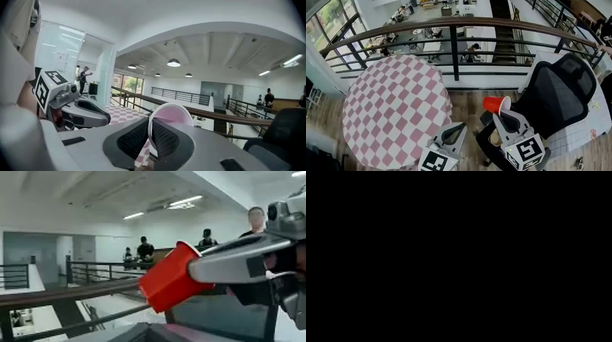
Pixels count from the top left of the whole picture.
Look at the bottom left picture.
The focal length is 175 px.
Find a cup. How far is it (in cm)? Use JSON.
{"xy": [169, 279], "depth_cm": 19.8}
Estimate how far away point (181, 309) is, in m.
0.775
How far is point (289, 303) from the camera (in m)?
0.142
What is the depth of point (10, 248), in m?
5.699
